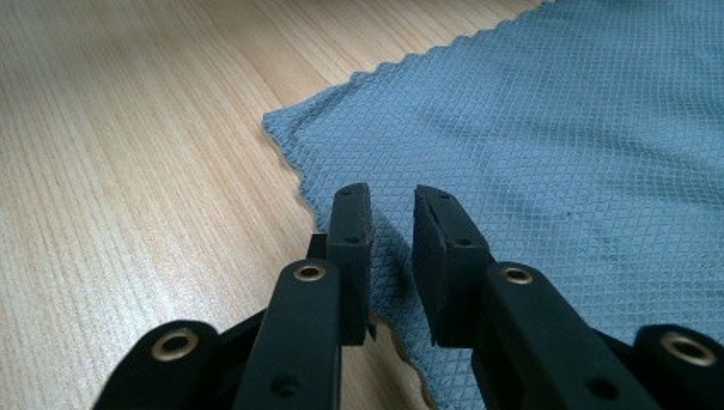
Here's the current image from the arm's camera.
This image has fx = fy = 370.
> Distance between the spot at pixel column 309, row 287 and the cloth at pixel column 554, row 128 please
12.2 centimetres
> How much distance separates the camera from the cloth at pixel column 554, row 128?
14.2 centimetres
> From this vantage point, how far off is the spot at pixel column 383, row 89?
14.8 centimetres
> Looking at this photo, what's the depth of the spot at pixel column 315, row 135?
13.4 centimetres
> In this photo, does the spot at pixel column 562, row 55 lie less than 26 centimetres from the point the shot was taken from? Yes or no?
yes
> Given the spot at pixel column 309, row 287 and the spot at pixel column 509, row 258, return the one closer to the camera.
the spot at pixel column 309, row 287
> Along the viewing direction, how far away is the spot at pixel column 137, row 308?
10.1 centimetres
> How far does the camera sit from the spot at pixel column 101, row 17?
16.1 centimetres
